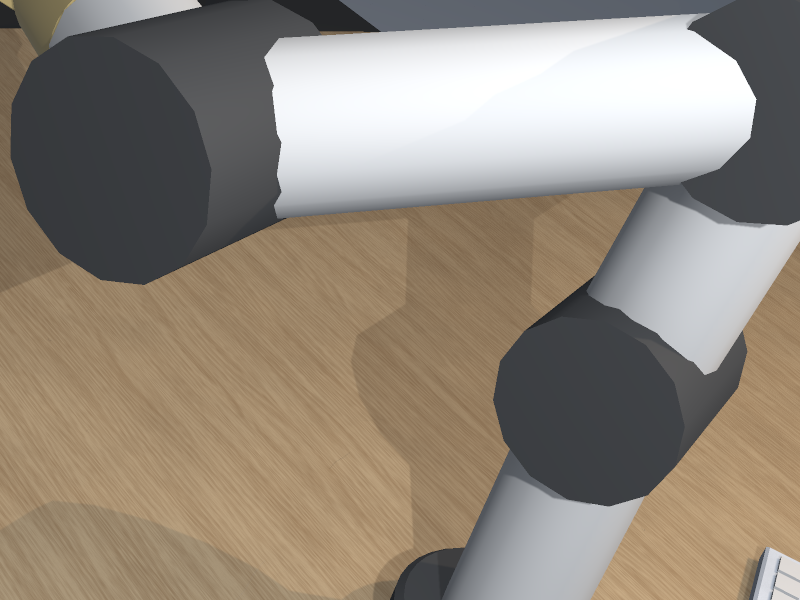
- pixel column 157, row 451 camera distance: 81.2 centimeters
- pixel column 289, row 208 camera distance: 52.3 centimeters
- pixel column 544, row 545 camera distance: 66.4 centimeters
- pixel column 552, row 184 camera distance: 54.1 centimeters
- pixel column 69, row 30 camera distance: 54.6 centimeters
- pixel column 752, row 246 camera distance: 57.9 centimeters
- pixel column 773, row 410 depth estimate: 109.2 centimeters
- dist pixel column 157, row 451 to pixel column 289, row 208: 32.8 centimeters
